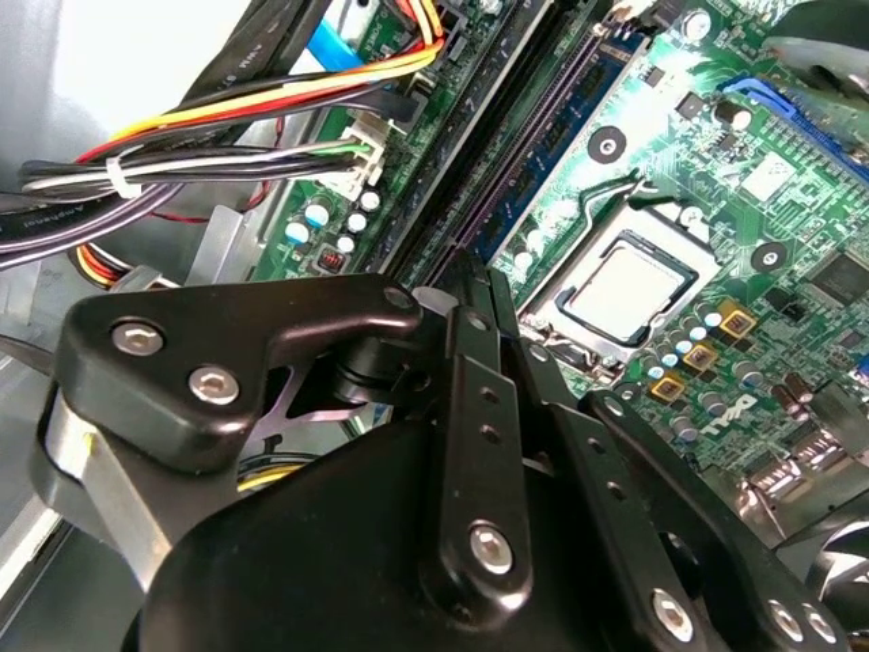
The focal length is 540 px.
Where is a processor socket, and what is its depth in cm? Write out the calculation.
Pixel: (632, 275)
Endpoints: (576, 342), (677, 221)
Span in pixels = √((677 - 576)² + (342 - 221)²) = 158 px
True span ≈ 5.6 cm
Depth = focal length × true span / span in pixels = 540 × 5.6 / 158 = 19.1 cm
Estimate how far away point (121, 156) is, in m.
0.12
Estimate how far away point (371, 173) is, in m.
0.16
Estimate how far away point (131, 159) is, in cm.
11.9
